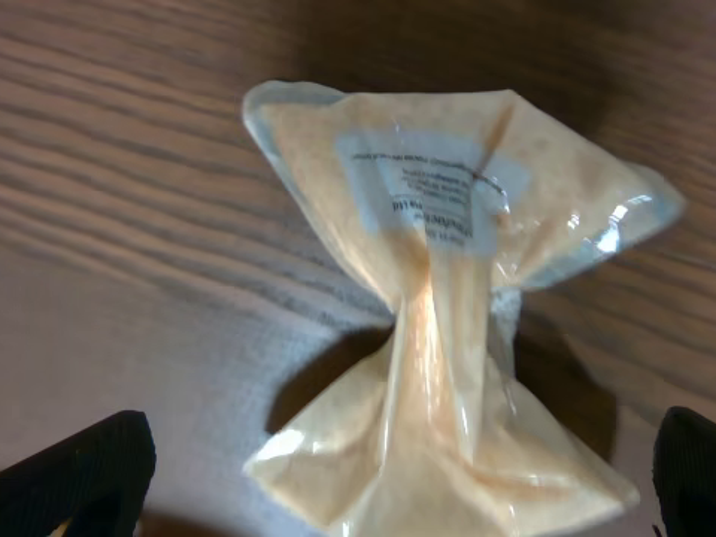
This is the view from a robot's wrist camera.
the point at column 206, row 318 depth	20.1 cm
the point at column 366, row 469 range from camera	16.5 cm
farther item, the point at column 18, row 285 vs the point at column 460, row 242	the point at column 18, row 285
